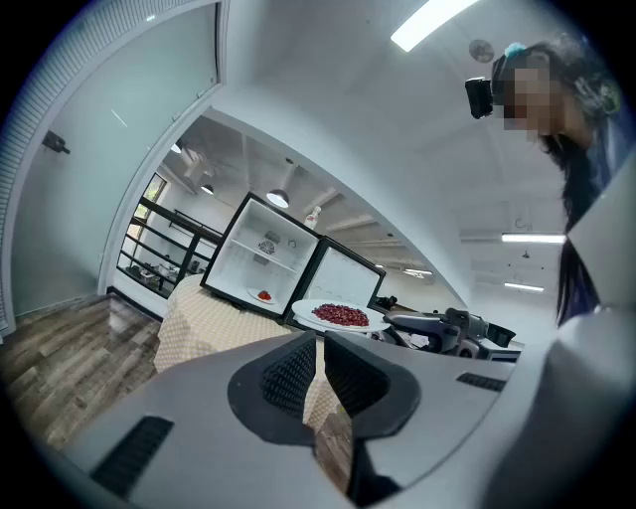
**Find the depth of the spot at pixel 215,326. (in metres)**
Roughly 0.42 meters from the viewpoint.

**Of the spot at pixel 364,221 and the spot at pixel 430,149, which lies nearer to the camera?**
The spot at pixel 430,149, by the look of it.

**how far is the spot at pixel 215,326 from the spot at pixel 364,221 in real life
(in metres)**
approx 4.67 meters

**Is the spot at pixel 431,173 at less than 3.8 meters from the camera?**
yes

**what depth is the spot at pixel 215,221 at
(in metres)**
Maybe 4.41 meters.

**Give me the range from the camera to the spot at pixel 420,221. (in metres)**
Approximately 2.31 meters.

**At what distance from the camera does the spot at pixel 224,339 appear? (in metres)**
Roughly 0.38 meters from the viewpoint.

